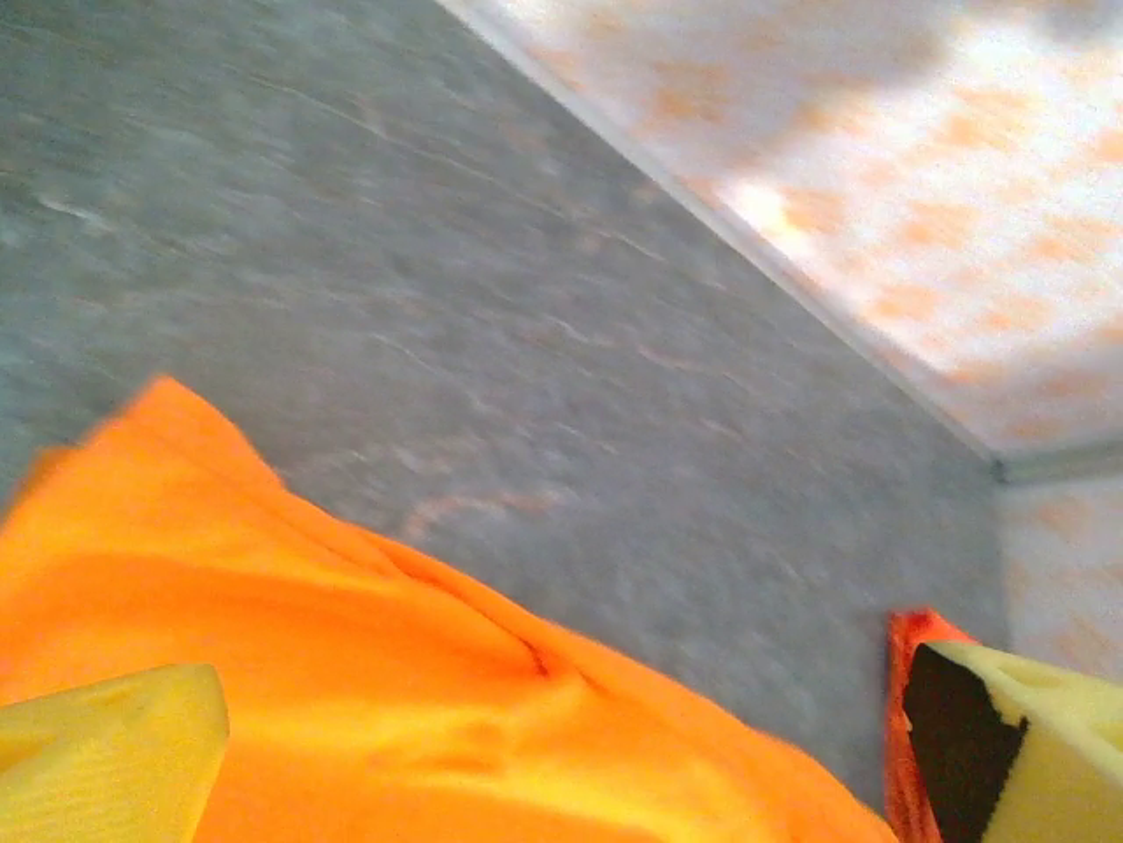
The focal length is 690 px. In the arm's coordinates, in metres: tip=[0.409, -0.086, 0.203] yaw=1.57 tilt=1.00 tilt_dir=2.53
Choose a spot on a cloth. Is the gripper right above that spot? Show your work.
Cloth: at (407, 706)
Spot straight below the gripper: (193, 658)
Gap right in the picture ≈ 0.062 m
Gap up in the picture ≈ -0.017 m
Picture right, in the arm's axes = (cos(yaw), sin(yaw)) = (cos(1.57), sin(1.57)) = (0.001, 1.000)
Picture up, in the arm's axes = (-sin(yaw), cos(yaw)) = (-1.000, 0.001)
Move = gap right · picture right + gap up · picture up = 0.062 · (0.001, 1.000) + (-0.017) · (-1.000, 0.001) = (0.017, 0.062) m
New position = tip + move = (0.409, -0.086) + (0.017, 0.062) = (0.426, -0.024) m
Distance to move = √(0.017² + 0.062²) = 0.064 m
Lined up (within 0.02 m)? 0.064 ≥ 0.02, so no
